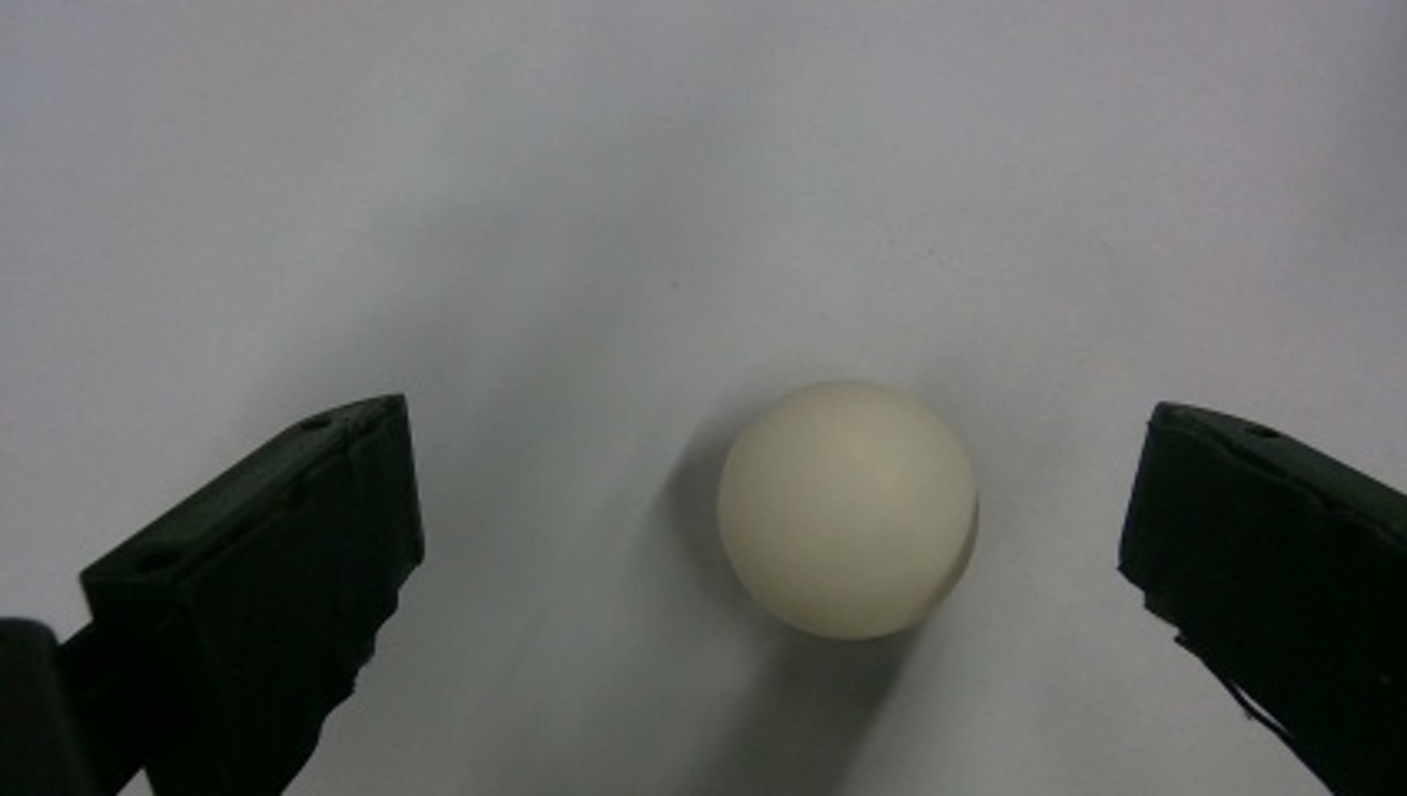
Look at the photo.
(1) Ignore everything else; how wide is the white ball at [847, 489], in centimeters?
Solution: 4 cm
